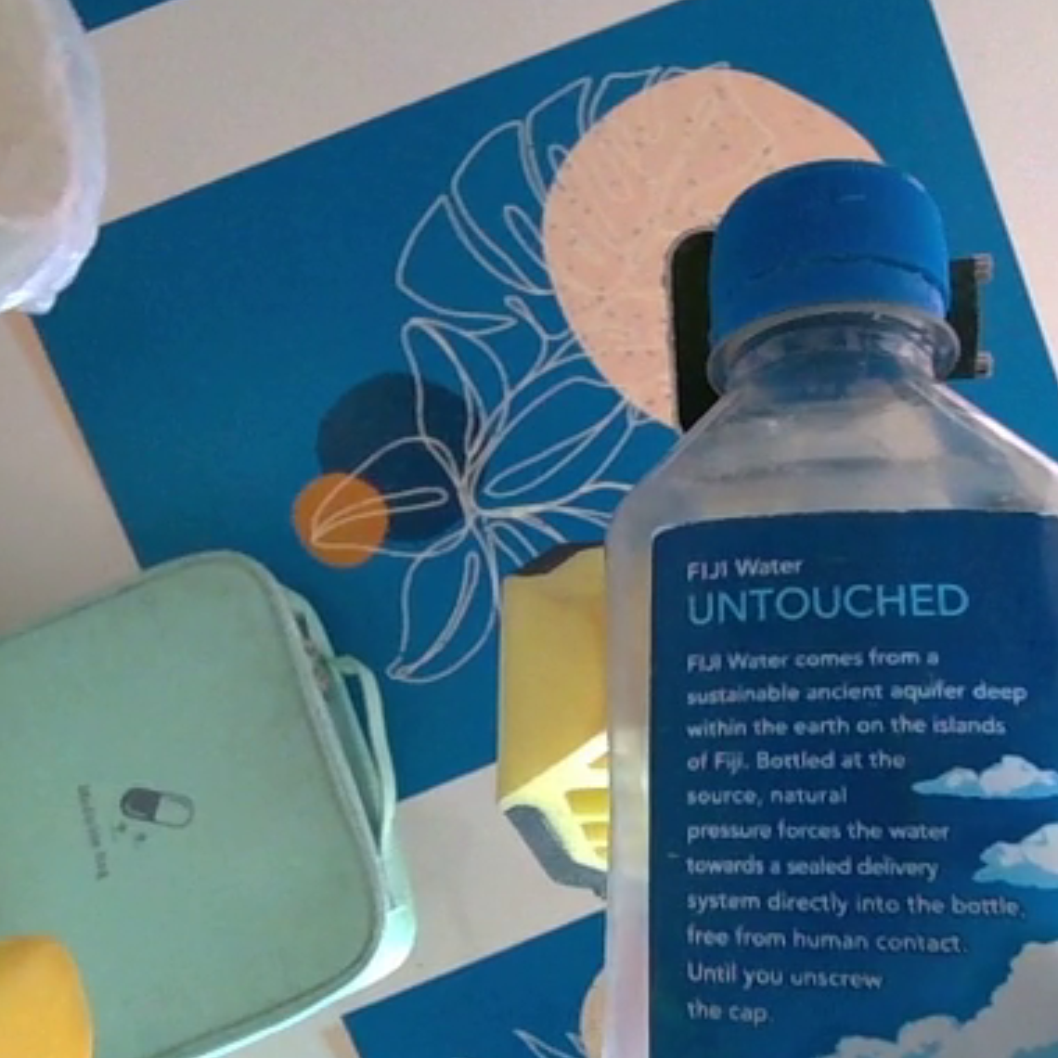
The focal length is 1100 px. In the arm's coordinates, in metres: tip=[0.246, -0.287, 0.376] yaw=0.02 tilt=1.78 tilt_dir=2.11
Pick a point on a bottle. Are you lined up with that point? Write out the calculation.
Bottle: pixel (875, 889)
Going straight down, the gripper lands at: (587, 990)
Gap right in the image ≈ 0.002 m
Gap up in the image ≈ 0.000 m
Image right, in the arm's axes = (cos(yaw), sin(yaw)) = (cos(0.02), sin(0.02)) = (1.000, 0.020)
Image up, in the arm's axes = (-sin(yaw), cos(yaw)) = (-0.020, 1.000)
Move = gap right * image right + gap up * image up = 0.002 * (1.000, 0.020) + 0.000 * (-0.020, 1.000) = (0.002, 0.000) m
New position = tip + move = (0.246, -0.287) + (0.002, 0.000) = (0.248, -0.287) m
Length of the move = sqrt(0.002^2 + 0.000^2) = 0.002 m
Lined up (within 0.02 m)? 0.002 < 0.02, so yes
